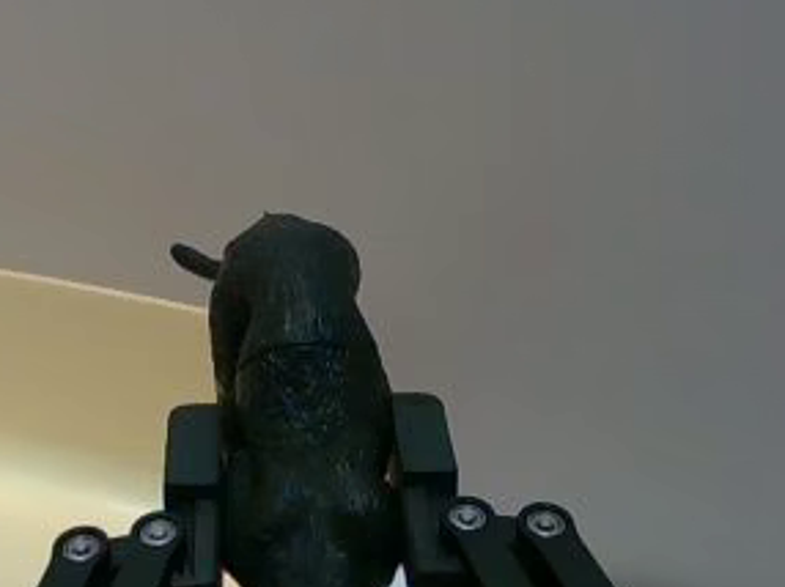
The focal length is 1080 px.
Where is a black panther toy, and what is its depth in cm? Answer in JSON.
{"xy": [289, 330], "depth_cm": 17.0}
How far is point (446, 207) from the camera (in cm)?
32.4
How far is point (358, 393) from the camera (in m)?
0.165
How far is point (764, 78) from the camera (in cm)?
28.6
